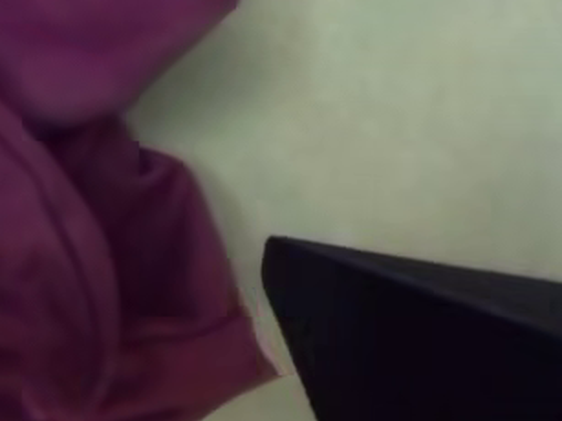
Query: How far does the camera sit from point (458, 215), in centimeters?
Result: approx. 22 cm
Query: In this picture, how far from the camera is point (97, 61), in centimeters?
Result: approx. 13 cm
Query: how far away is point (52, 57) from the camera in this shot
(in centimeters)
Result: approx. 13 cm
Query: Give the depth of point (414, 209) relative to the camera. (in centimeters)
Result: approx. 21 cm
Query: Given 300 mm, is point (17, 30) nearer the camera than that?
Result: yes
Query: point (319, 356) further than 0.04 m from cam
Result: yes
